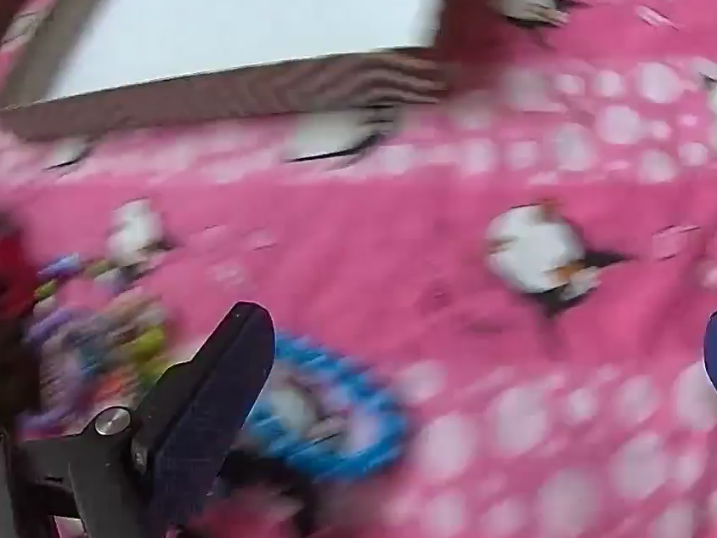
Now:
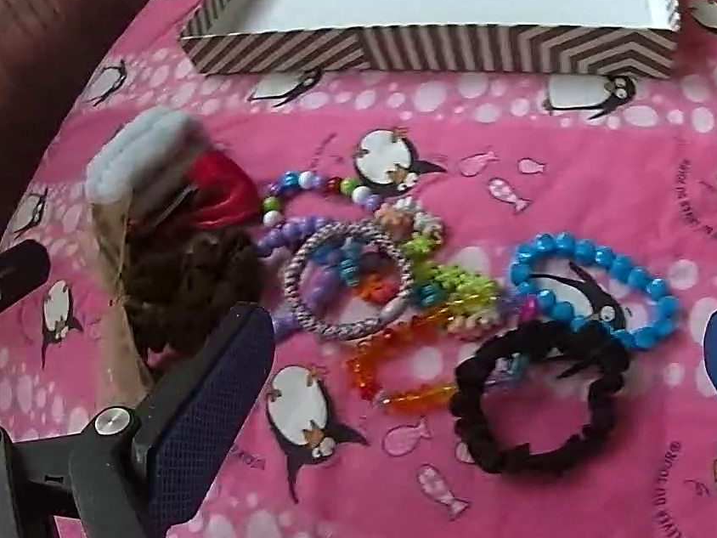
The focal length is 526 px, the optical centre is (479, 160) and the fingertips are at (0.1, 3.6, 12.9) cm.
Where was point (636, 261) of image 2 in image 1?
[363, 364]
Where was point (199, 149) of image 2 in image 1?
[0, 231]
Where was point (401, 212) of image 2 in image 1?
[137, 301]
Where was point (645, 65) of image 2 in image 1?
[401, 90]
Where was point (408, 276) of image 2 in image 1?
[135, 377]
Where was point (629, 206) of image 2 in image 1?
[362, 288]
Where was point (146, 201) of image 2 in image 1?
out of view
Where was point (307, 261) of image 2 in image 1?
[59, 357]
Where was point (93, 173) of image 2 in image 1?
out of view
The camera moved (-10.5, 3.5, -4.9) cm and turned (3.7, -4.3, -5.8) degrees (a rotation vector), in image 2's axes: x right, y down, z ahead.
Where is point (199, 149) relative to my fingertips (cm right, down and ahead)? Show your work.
Match in image 1: (0, 231)
Lens distortion: too large to triangulate
Estimated depth ≈ 27.8 cm
Right of the camera ≈ -16.5 cm
Down from the camera ≈ -0.7 cm
Offset = (right, down, depth) - fingertips = (-16.5, -0.7, 27.8) - (0.1, 3.6, 12.9) = (-16.6, -4.3, 14.9) cm
Between the fingers? no
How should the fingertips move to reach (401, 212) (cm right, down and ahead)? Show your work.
Match in image 1: (137, 301)
Lens distortion: too large to triangulate
Estimated depth ≈ 24.1 cm
Right of the camera = (x - centre x) * depth / focal length = (401 - 479) * 24.1 / 526 = -3.6 cm
Down from the camera = (y - centre y) * depth / focal length = (212 - 160) * 24.1 / 526 = 2.4 cm
Offset = (right, down, depth) - fingertips = (-3.6, 2.4, 24.1) - (0.1, 3.6, 12.9) = (-3.7, -1.2, 11.2) cm
Between the fingers? no
